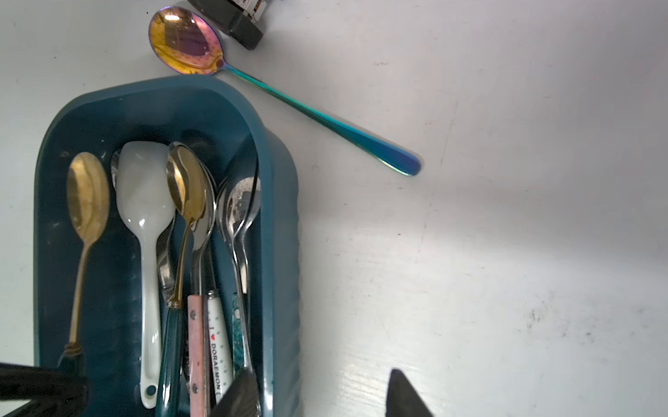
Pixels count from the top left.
Looking at the spot at column 117, row 57 and the spot at column 463, row 354, what sits nearer the lens is the spot at column 463, row 354.
The spot at column 445, row 355 and the spot at column 3, row 6 differ in depth, and the closer of them is the spot at column 445, row 355.
Ranking the spot at column 417, row 124 and the spot at column 185, row 318 by depth, the farther comes out as the spot at column 185, row 318.
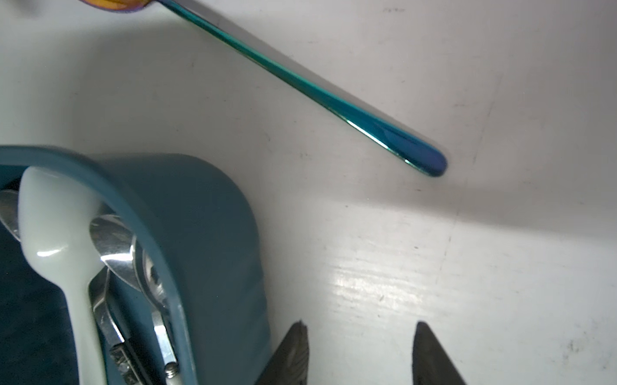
Looking at the spot at column 15, row 255 and the spot at column 399, row 24, what sits nearer the lens is the spot at column 399, row 24.
The spot at column 286, row 58 and the spot at column 61, row 350 differ in depth, and the closer of them is the spot at column 286, row 58.
Ranking the spot at column 271, row 266 and the spot at column 66, row 298 by depth, the farther comes out as the spot at column 66, row 298.
